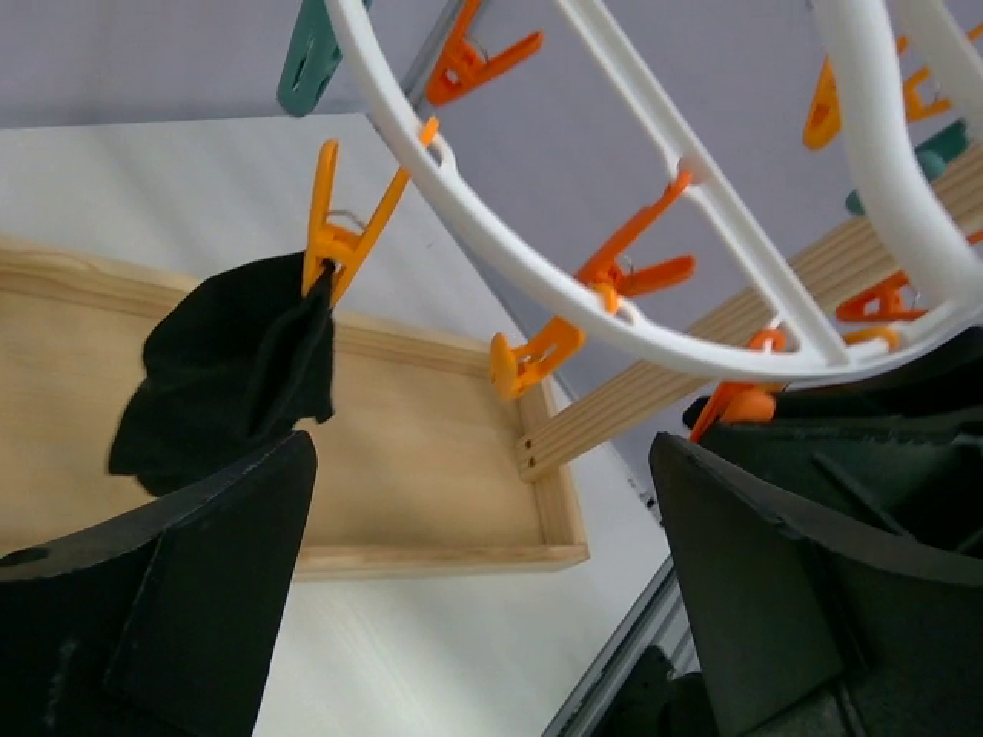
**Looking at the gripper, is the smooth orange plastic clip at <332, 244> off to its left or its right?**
Easy: left.

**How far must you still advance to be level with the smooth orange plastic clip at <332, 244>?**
Around 8.6 cm to go.

